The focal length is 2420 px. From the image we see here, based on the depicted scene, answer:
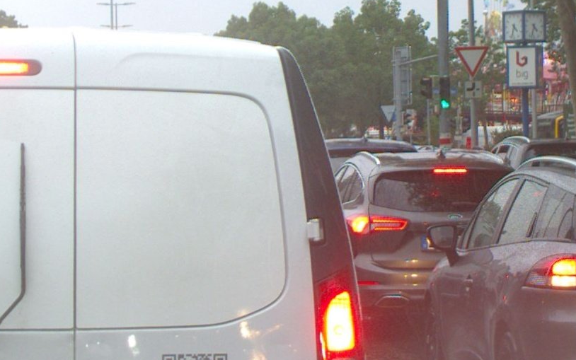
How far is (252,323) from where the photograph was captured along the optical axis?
5506 mm

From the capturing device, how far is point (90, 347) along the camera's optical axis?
5.47 m

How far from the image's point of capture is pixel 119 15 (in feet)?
18.1

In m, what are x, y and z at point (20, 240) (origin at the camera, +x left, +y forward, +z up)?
(0.61, 5.47, -0.14)

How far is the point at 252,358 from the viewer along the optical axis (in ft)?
18.0

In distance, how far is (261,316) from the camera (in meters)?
5.52

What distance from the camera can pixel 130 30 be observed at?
554cm

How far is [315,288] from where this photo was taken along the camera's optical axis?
18.2 ft

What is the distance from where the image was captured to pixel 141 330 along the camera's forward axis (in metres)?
5.49

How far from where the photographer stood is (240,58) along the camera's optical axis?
567cm

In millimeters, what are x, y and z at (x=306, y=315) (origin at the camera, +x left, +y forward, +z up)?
(-41, 5530, -308)
